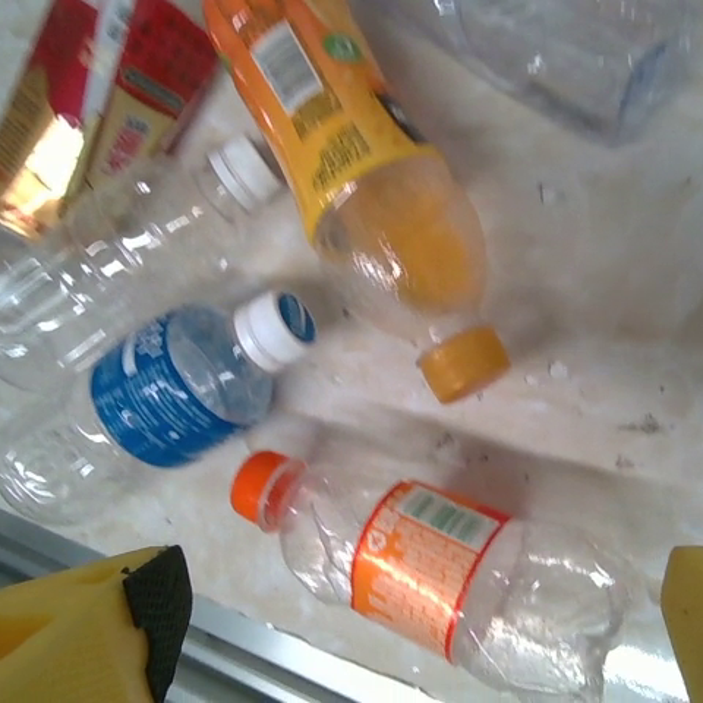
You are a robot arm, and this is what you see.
Question: Which one is closer to the fingertips here, the orange juice bottle at (380,192) or the orange-label bottle at (437,563)?
Options: the orange juice bottle | the orange-label bottle
Answer: the orange-label bottle

Question: Side of the blue-label bottle at (160,397) with respect to the end effector: left or right?
Options: left | right
Answer: left

Question: How much does the wrist need to advance for the fingertips to be even with the blue-label bottle at (160,397)?
Options: 0.131 m | 0.220 m
Answer: 0.131 m

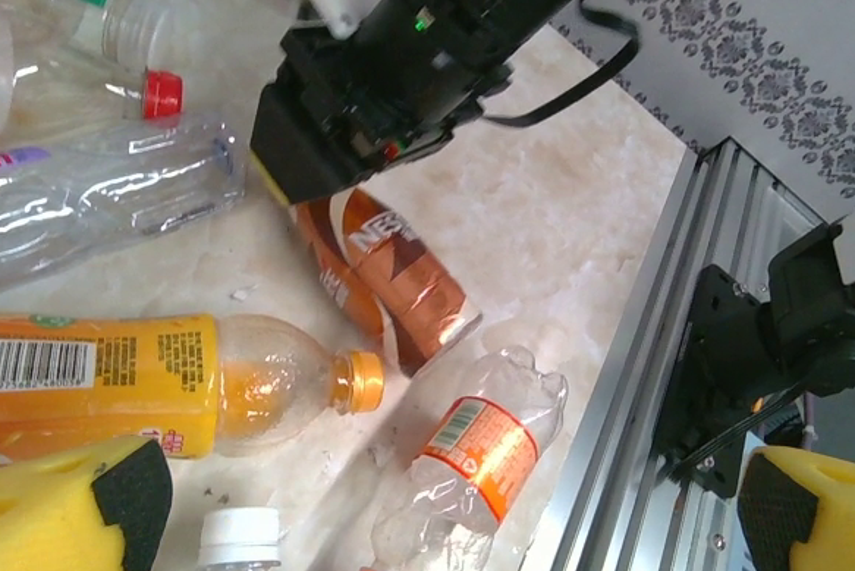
Question: Side of the orange bottles at (138,379) with respect to the end effector: left or right?
Options: left | right
Answer: left

Question: How much does the wrist need to advance for the fingertips to be even with the orange bottles at (138,379)?
Options: 0.043 m | 0.107 m | 0.068 m | 0.027 m
Answer: 0.107 m

